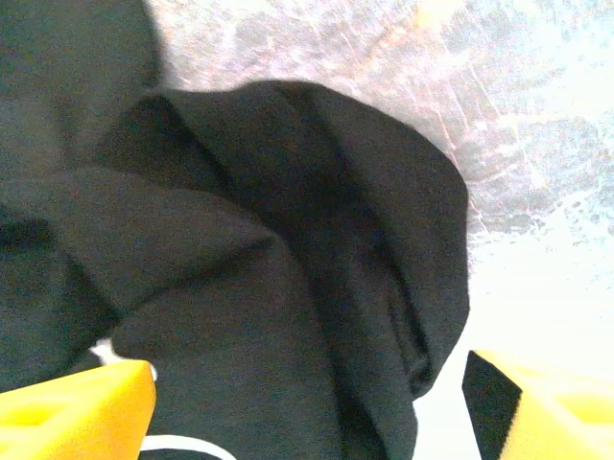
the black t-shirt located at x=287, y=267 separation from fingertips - 0.03 meters.
